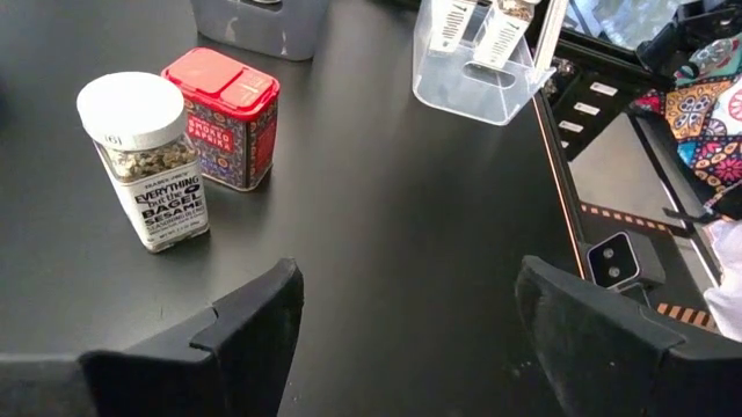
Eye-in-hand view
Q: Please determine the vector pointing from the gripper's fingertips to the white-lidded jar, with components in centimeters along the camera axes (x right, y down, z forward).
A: (-12.4, -4.6, 7.7)
